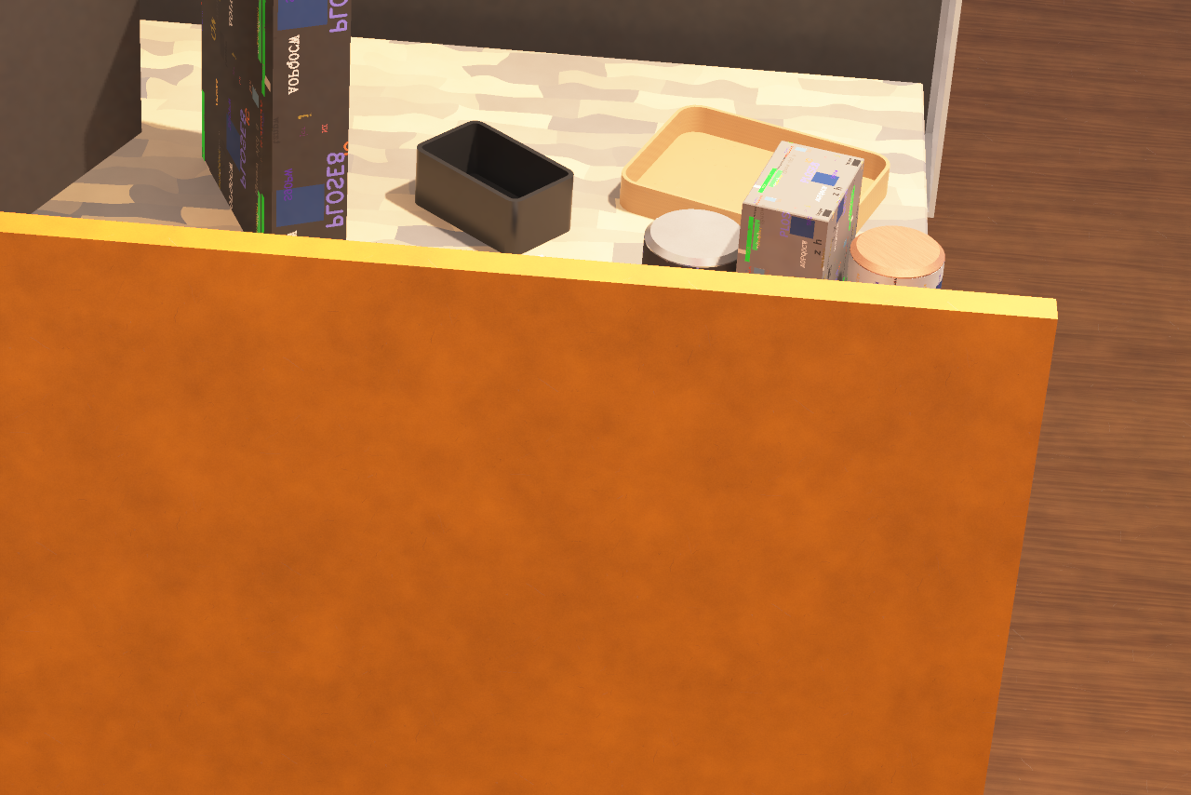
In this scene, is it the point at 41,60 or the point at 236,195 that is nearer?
the point at 41,60

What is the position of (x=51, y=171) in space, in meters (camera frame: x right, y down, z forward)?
(-0.385, -0.160, 2.481)

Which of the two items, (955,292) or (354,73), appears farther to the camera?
(354,73)

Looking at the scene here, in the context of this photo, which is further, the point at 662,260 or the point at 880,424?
the point at 662,260

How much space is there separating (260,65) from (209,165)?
0.687 ft

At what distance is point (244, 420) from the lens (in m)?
1.89

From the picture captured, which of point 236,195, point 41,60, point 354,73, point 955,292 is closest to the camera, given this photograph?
point 955,292

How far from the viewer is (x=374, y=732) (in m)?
2.01

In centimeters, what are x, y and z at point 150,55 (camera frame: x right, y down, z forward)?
(-36.1, -27.8, 284.3)

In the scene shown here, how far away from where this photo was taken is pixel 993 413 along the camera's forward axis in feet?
6.10

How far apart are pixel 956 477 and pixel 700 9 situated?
1087mm

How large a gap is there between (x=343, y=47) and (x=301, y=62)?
32mm

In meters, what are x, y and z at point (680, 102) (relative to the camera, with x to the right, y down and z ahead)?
(0.069, -0.238, 2.829)

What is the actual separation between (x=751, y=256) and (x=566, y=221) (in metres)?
0.28

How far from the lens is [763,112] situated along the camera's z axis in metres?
2.82

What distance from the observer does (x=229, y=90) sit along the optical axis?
259.8 centimetres

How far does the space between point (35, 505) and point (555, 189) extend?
77.0cm

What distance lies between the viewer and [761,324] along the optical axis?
1839mm

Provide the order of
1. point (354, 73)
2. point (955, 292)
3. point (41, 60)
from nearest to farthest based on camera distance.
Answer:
1. point (955, 292)
2. point (41, 60)
3. point (354, 73)

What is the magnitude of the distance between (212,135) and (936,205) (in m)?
1.99

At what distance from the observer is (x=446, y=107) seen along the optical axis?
280.0 centimetres

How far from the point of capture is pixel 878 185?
2.69 metres

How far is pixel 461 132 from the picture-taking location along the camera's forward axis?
2.68m
